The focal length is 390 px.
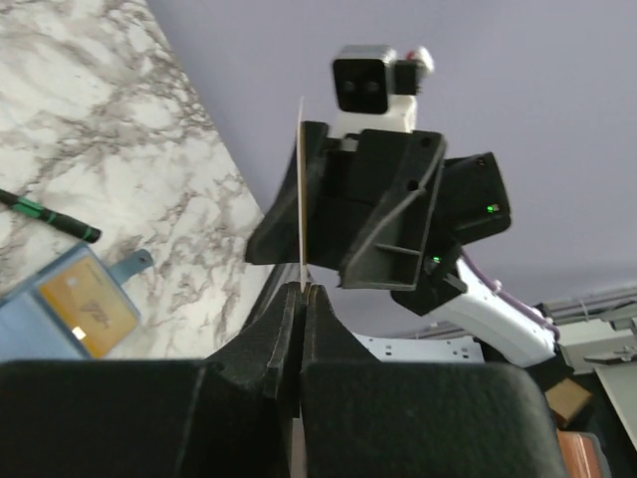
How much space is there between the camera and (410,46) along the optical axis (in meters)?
0.61

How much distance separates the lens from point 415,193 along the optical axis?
228 mm

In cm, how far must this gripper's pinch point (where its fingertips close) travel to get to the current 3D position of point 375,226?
7.5

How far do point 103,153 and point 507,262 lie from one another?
28.17 inches

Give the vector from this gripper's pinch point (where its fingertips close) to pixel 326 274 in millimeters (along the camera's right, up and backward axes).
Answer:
(18, -48, -715)

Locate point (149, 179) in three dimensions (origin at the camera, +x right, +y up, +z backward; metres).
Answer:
(-0.230, 0.086, -0.519)

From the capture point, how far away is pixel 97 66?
48.8 centimetres

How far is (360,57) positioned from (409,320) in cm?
70.1

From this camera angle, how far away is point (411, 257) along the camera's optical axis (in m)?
0.24

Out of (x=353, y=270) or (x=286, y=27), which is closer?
(x=353, y=270)

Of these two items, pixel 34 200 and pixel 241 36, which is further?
pixel 241 36

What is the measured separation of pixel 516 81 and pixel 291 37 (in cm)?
36.4

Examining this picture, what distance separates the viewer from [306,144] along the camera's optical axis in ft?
0.88

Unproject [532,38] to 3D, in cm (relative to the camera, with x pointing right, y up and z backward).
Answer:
(31.4, 30.5, -57.3)

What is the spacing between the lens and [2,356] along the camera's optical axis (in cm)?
29.1

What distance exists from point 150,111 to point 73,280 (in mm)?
301

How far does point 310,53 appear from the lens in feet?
2.09

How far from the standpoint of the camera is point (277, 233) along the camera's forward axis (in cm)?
22.8

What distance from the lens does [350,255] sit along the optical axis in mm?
193

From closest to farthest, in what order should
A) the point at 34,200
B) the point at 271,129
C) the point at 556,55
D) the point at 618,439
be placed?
the point at 34,200 → the point at 556,55 → the point at 271,129 → the point at 618,439

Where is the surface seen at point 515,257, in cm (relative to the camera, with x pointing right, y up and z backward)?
(37.9, -2.7, -76.1)

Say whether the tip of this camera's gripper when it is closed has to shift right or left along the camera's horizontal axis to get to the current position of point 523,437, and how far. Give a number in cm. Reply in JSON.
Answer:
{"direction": "right", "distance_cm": 2.2}

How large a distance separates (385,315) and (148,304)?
0.56 m

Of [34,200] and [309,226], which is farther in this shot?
[34,200]

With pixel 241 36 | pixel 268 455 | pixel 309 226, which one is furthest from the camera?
pixel 241 36

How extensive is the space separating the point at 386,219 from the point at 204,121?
0.56m

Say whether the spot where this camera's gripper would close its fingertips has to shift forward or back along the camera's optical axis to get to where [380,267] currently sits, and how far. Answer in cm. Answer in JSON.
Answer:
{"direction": "forward", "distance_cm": 7.3}
